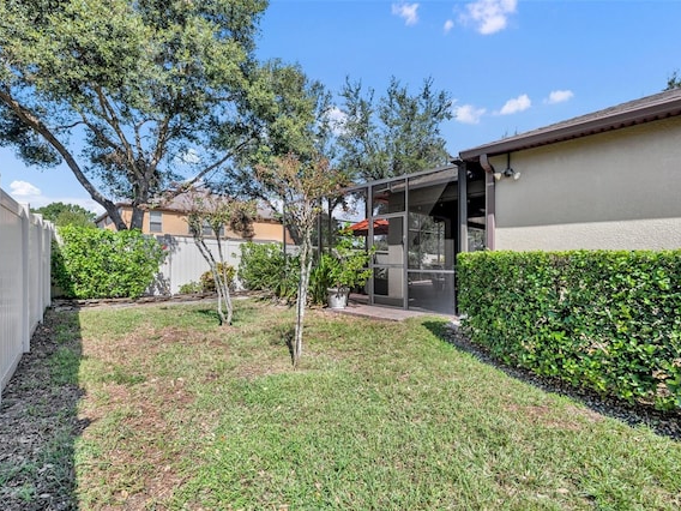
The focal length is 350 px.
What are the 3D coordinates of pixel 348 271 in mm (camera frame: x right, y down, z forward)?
(198, 410, 8885)

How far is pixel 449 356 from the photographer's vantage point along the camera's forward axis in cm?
467

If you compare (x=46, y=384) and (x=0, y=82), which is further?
(x=0, y=82)

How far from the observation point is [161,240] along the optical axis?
11292 mm

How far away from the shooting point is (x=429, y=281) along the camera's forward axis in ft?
28.6

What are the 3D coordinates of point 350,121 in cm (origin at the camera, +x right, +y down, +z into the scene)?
(56, -733, 1915)

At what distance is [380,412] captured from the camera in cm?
312

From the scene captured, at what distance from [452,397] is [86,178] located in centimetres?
1380

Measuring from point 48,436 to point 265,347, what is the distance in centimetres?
279

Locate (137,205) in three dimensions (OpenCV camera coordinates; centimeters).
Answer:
(-709, -174, 1211)

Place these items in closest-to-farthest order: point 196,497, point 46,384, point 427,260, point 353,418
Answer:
point 196,497 → point 353,418 → point 46,384 → point 427,260

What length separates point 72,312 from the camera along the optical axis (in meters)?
7.93

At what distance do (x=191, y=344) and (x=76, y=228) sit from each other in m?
6.39

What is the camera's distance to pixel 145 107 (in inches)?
380

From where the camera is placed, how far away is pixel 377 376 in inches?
158

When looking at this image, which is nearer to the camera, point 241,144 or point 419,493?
point 419,493

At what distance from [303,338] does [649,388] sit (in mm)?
4272

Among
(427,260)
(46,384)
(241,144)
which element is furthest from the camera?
(241,144)

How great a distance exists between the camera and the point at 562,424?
294 cm

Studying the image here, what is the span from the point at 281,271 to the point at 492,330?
7421 mm

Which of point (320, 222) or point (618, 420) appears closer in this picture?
point (618, 420)

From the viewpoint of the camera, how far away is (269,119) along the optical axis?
12.3 metres

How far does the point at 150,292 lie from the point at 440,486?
436 inches
